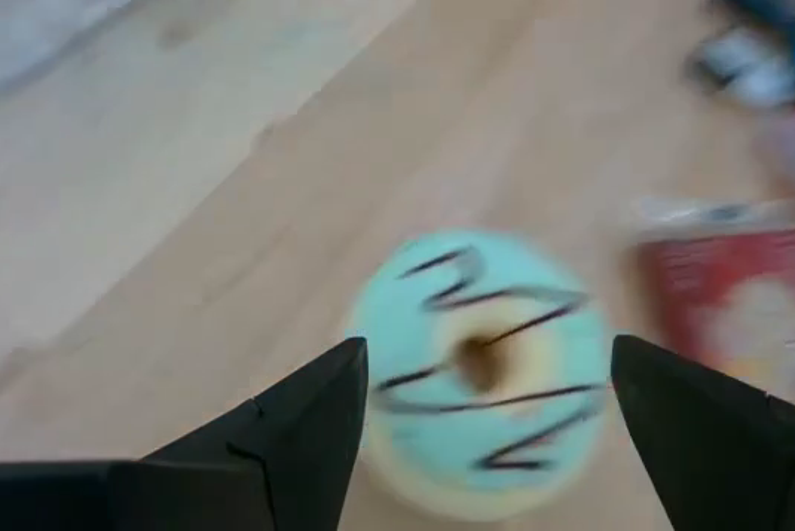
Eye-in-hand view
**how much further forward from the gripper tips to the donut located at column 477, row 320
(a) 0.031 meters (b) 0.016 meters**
a

